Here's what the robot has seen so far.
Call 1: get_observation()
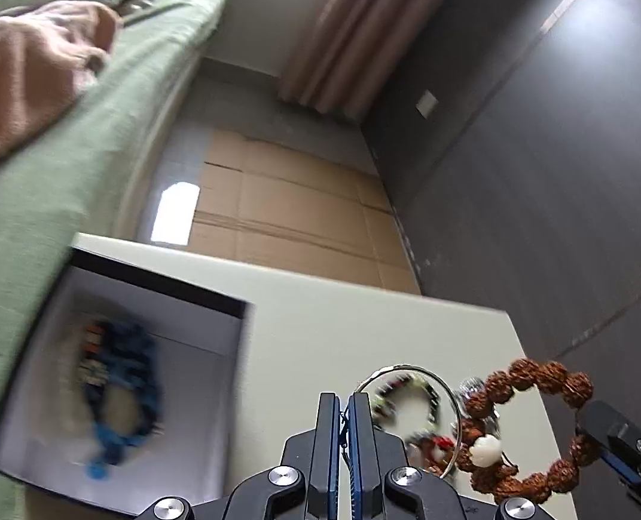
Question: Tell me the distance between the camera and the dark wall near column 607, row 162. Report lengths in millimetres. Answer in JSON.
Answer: {"answer_mm": 586}

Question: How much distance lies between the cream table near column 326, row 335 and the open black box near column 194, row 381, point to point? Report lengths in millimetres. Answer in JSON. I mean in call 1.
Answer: {"answer_mm": 107}

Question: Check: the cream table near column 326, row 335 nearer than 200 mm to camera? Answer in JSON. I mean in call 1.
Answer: {"answer": false}

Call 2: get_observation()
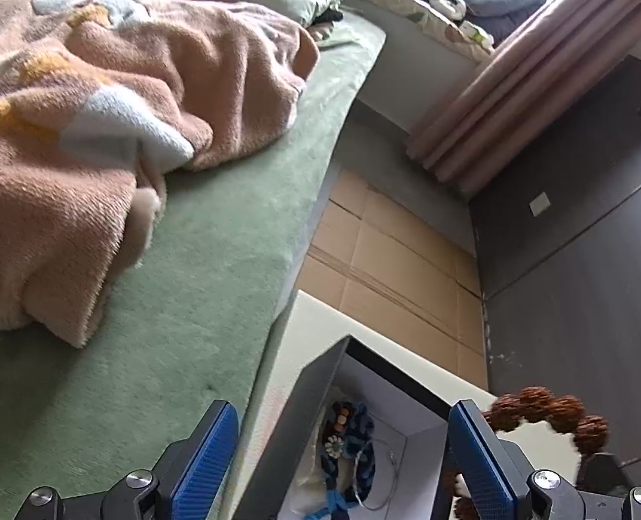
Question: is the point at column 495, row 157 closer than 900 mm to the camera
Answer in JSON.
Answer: {"answer": false}

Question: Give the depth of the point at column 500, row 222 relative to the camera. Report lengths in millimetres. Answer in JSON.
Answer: {"answer_mm": 1426}

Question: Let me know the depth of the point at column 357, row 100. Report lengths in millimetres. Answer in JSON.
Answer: {"answer_mm": 1589}

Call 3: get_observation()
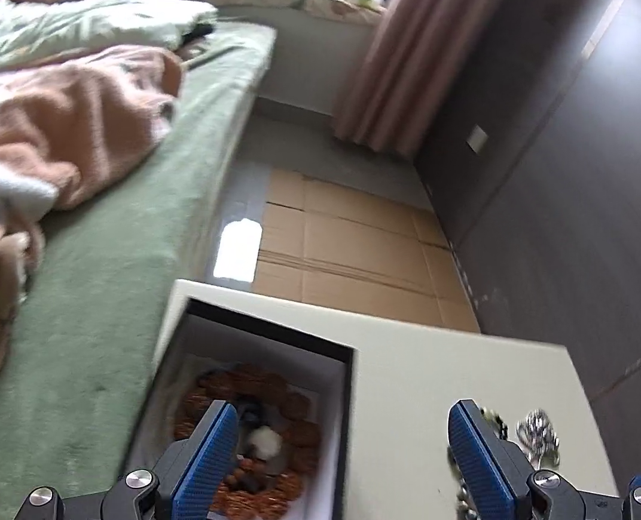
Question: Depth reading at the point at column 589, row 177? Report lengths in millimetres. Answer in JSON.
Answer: {"answer_mm": 729}

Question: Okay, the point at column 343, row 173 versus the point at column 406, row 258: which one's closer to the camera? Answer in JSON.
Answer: {"answer": "point at column 406, row 258"}

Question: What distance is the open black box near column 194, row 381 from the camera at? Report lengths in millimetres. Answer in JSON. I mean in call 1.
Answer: {"answer_mm": 197}

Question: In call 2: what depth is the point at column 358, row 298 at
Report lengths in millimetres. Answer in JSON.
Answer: {"answer_mm": 973}

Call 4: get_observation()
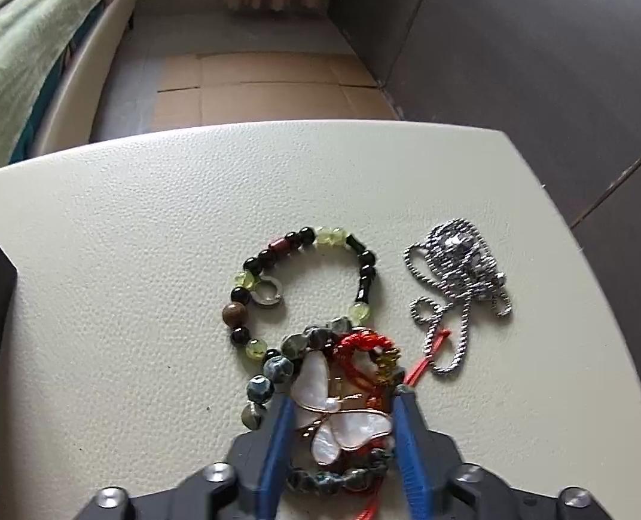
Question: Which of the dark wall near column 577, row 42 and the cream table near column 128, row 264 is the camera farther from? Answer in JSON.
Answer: {"answer": "dark wall"}

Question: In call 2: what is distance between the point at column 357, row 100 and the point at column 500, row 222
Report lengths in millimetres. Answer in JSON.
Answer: {"answer_mm": 839}

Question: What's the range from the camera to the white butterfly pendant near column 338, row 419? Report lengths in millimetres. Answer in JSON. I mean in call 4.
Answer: {"answer_mm": 118}

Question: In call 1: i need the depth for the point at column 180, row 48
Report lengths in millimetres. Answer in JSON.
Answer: {"answer_mm": 594}

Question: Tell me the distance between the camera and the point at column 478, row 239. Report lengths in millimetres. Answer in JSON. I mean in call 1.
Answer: {"answer_mm": 911}

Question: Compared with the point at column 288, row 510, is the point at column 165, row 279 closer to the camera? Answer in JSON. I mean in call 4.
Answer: {"answer": false}

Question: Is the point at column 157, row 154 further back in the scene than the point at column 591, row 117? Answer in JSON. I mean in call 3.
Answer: {"answer": false}

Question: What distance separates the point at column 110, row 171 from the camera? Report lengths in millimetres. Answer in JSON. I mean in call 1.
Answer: {"answer_mm": 324}

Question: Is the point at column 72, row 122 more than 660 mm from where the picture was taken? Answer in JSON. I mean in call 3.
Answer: {"answer": false}

